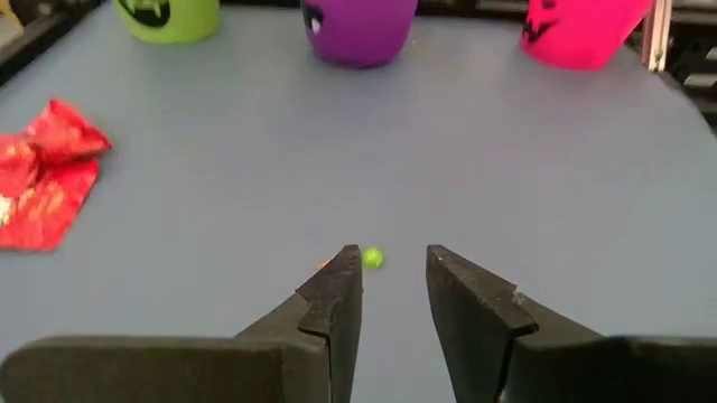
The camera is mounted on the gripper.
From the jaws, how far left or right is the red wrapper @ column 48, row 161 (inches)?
Roughly 9.9 in left.
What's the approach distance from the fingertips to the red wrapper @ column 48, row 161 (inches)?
6.8 in along the approach axis.
